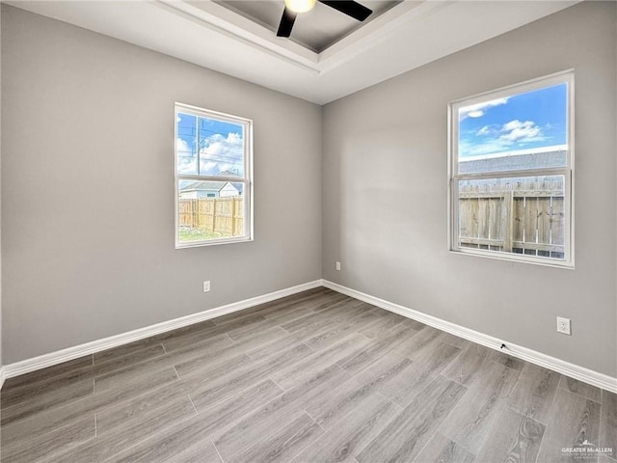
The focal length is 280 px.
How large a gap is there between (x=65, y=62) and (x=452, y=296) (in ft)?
13.0

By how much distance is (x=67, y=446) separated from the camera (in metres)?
1.49

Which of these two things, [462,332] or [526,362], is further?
[462,332]

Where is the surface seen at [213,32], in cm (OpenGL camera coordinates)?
(-80, 167, -232)

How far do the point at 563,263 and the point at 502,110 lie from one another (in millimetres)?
1379

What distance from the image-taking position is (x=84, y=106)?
229 cm

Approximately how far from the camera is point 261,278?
3537mm

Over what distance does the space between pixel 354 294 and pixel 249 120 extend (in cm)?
260

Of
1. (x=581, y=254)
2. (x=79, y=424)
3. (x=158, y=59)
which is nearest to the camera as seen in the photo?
(x=79, y=424)

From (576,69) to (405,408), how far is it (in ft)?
8.78

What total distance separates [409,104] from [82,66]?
3061mm

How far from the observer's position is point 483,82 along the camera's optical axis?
2.48m

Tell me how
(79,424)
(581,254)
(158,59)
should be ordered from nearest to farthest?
1. (79,424)
2. (581,254)
3. (158,59)

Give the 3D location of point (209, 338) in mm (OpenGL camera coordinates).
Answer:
(-957, -1032, -2676)

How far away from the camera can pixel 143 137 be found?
8.45 feet

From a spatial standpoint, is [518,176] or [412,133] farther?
[412,133]

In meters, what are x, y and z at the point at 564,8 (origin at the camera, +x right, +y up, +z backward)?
(1.88, 1.64, -2.03)

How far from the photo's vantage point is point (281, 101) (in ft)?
11.8

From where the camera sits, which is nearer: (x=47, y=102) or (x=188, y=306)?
(x=47, y=102)

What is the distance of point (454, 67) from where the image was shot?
2.66 metres

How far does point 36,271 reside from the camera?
7.07ft

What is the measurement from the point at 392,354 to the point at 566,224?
1.70 meters

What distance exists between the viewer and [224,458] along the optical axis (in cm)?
142
